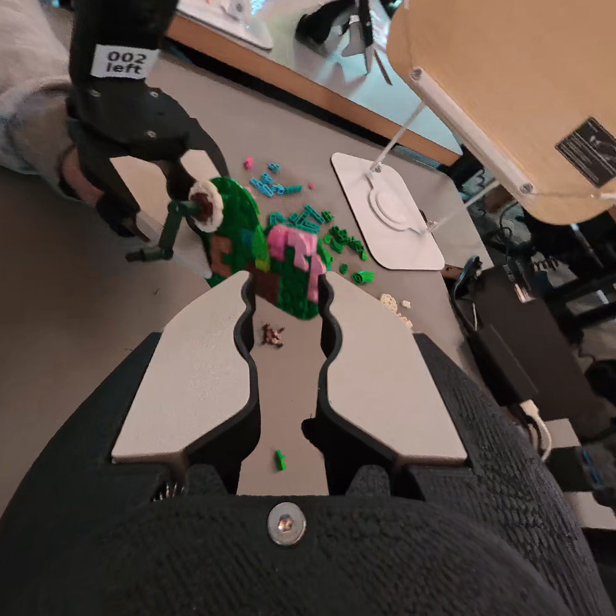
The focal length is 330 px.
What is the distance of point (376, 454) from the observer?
67mm

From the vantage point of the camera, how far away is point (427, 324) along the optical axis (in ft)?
1.523

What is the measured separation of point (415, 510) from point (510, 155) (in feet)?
1.547

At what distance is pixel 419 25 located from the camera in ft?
1.268

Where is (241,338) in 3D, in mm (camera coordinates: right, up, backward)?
(-20, -9, -95)

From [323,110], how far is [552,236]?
1.757 m

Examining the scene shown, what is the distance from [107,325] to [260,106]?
41.7 centimetres

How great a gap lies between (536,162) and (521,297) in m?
0.233

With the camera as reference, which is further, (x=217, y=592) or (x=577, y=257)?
(x=577, y=257)

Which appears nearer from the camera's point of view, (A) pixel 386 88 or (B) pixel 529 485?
(B) pixel 529 485

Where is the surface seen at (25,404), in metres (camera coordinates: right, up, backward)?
(-0.184, -0.063, -0.204)

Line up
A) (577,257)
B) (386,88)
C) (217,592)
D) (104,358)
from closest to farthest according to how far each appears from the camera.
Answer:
(217,592)
(104,358)
(386,88)
(577,257)

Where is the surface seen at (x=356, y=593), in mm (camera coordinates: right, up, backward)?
(6, -37, -45)

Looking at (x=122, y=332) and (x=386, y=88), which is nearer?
(x=122, y=332)

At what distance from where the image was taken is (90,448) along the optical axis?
0.207 ft

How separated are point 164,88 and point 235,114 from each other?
9.5 centimetres

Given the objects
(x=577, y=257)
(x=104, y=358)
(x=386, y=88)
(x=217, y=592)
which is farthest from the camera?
(x=577, y=257)

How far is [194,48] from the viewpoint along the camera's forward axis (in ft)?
1.435

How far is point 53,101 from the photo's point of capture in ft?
0.767

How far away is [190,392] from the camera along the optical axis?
0.247 feet

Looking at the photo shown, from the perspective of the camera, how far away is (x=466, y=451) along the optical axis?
0.220 feet

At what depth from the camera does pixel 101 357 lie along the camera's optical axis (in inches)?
9.39

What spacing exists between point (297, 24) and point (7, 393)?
72.7 cm
